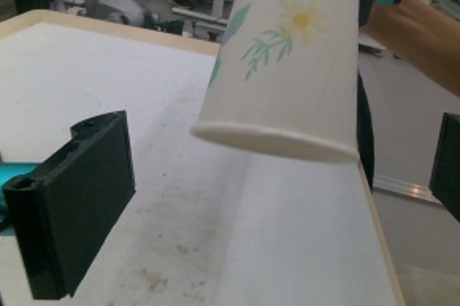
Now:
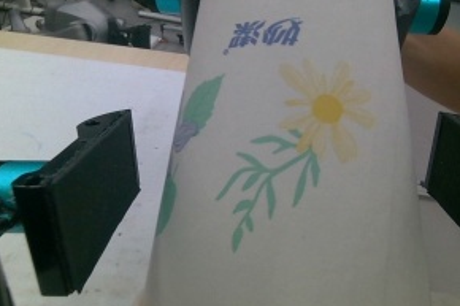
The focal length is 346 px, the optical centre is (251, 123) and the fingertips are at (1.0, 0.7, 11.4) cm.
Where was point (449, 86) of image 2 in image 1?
[454, 72]
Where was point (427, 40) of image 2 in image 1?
[431, 27]
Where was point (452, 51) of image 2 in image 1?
[457, 41]
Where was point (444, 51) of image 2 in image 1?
[450, 41]
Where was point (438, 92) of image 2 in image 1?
[443, 77]
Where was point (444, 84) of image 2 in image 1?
[450, 71]
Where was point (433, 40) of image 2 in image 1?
[437, 28]
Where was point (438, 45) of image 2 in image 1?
[443, 34]
